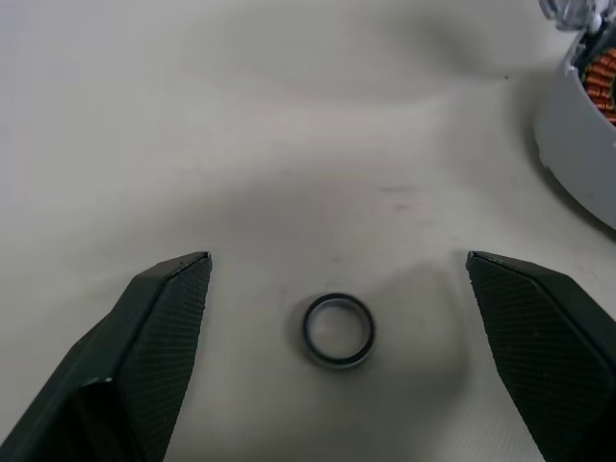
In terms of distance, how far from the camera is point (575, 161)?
118 millimetres

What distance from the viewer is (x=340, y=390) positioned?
0.307 feet

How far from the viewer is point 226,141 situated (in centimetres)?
14.0

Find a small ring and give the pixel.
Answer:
[337,330]

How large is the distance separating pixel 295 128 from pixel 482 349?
0.097 metres

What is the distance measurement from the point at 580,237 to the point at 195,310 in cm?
11.6

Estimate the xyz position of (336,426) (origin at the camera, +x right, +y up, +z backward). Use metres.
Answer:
(0.006, -0.046, -0.089)

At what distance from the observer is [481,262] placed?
0.309 feet

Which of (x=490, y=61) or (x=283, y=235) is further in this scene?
(x=490, y=61)

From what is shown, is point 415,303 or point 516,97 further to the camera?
point 516,97

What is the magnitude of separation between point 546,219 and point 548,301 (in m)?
0.064

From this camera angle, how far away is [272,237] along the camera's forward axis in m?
0.118

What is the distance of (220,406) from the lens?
0.299ft

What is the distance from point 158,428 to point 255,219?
0.068 metres

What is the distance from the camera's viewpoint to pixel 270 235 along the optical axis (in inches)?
4.66

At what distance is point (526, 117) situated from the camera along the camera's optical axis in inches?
5.71

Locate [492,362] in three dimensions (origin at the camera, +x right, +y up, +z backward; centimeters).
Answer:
(4.6, -3.3, -9.5)

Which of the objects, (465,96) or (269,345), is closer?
(269,345)
